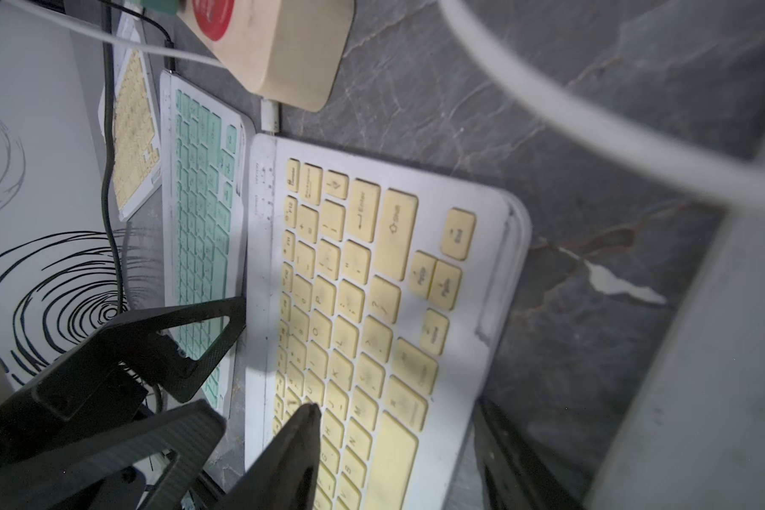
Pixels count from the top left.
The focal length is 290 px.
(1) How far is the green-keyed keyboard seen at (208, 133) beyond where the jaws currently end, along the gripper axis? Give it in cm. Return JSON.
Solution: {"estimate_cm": 13.8}
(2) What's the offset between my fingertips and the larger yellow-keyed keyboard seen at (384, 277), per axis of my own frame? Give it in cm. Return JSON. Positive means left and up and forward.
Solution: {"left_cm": 0.6, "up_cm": 3.1, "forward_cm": 3.2}
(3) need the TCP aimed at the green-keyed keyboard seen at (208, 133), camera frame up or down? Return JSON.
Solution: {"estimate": "up"}
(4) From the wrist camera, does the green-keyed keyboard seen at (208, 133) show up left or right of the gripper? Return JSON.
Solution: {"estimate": "left"}
